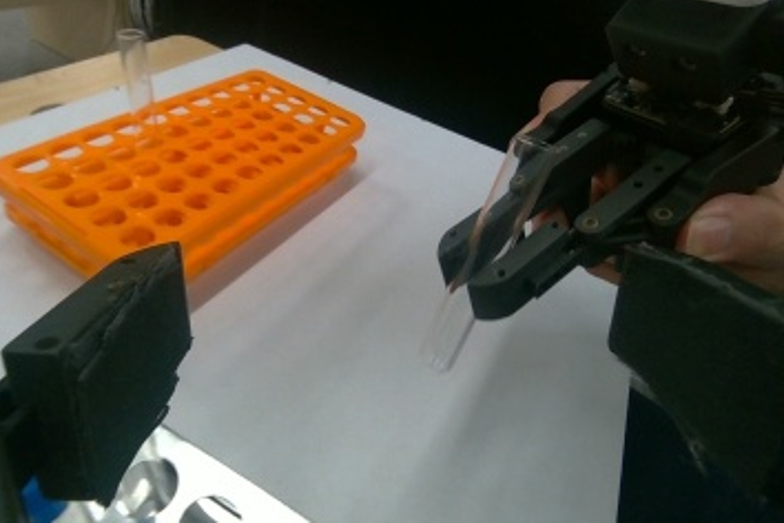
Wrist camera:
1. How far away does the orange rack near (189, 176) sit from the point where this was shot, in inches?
Approx. 12.2 in.
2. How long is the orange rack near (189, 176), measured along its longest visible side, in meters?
Approx. 0.245 m.
